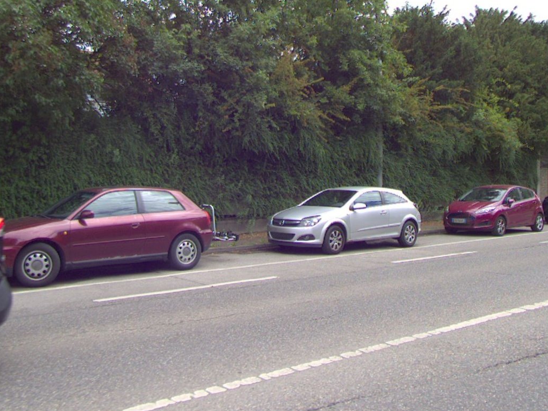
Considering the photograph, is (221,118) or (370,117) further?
(370,117)

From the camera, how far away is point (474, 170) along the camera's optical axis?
21488mm

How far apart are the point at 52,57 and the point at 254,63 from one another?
21.0 ft

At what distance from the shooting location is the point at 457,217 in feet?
53.3

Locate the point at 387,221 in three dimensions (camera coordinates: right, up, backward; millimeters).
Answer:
(2641, -358, -12699)

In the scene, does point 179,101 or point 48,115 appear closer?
point 48,115

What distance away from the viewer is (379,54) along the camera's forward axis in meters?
16.4

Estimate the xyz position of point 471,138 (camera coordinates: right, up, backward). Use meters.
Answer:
(7.43, 2.46, -20.46)

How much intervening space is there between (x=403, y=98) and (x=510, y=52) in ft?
29.6

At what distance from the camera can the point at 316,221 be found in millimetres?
11242

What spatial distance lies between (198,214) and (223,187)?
4.67 meters

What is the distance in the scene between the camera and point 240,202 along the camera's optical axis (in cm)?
1424

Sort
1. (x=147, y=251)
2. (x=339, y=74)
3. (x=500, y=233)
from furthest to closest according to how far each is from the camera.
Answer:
(x=339, y=74)
(x=500, y=233)
(x=147, y=251)

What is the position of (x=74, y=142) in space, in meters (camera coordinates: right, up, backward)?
(-4.36, 1.32, -11.13)

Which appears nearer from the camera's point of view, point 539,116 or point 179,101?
point 179,101

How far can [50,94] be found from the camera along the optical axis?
30.7 feet

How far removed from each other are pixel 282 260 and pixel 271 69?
6.06m

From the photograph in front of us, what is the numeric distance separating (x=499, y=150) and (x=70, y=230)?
20041mm

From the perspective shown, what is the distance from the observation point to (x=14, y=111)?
10.1m

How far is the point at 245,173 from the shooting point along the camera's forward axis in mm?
14217

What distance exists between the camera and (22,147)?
10.7m

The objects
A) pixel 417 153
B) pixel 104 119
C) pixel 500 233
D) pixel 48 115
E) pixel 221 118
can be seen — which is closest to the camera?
pixel 48 115

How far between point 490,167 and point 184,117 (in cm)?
1500
